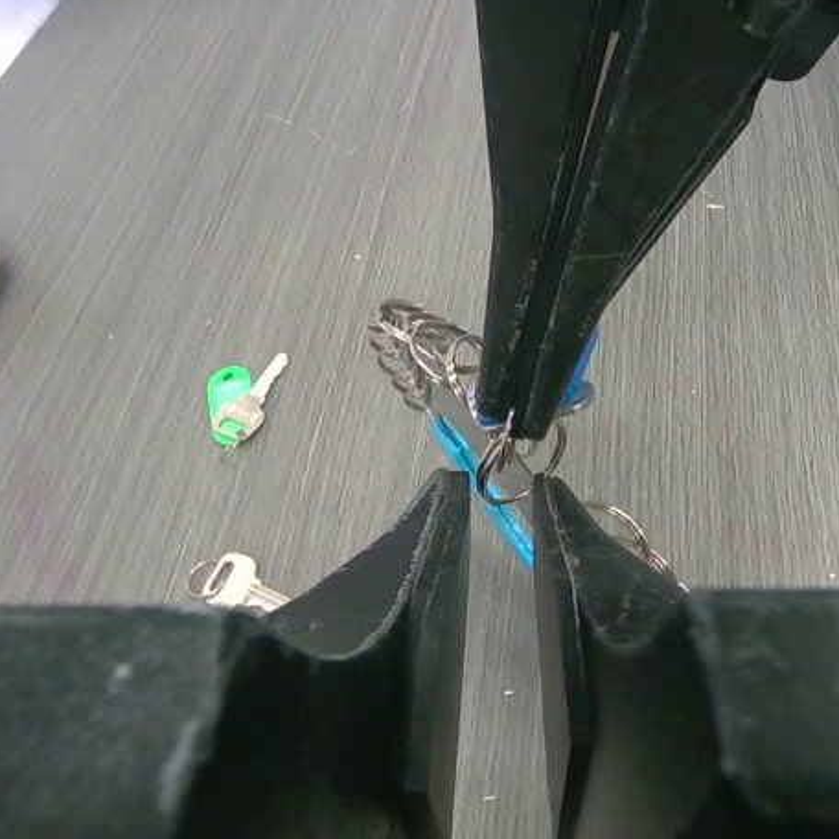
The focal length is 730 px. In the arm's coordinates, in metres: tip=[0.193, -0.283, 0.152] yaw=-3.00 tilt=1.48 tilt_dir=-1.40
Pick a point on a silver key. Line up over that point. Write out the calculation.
Silver key: at (243, 411)
Going straight down, the gripper lands at: (602, 659)
Error right in the image ~ -0.166 m
Error up in the image ~ 0.127 m
Image right, in the arm's axes = (cos(yaw), sin(yaw)) = (cos(-3.00), sin(-3.00)) = (-0.990, -0.141)
Image up, in the arm's axes = (-sin(yaw), cos(yaw)) = (0.141, -0.990)
Move = error right * image right + error up * image up = -0.166 * (-0.990, -0.141) + 0.127 * (0.141, -0.990) = (0.182, -0.102) m
Target = tip + move = (0.193, -0.283) + (0.182, -0.102) = (0.375, -0.385) m
Length of the move = sqrt(0.182**2 + (-0.102)**2) = 0.209 m
Lined up before the move (within 0.02 m)? 0.209 >= 0.02, so no
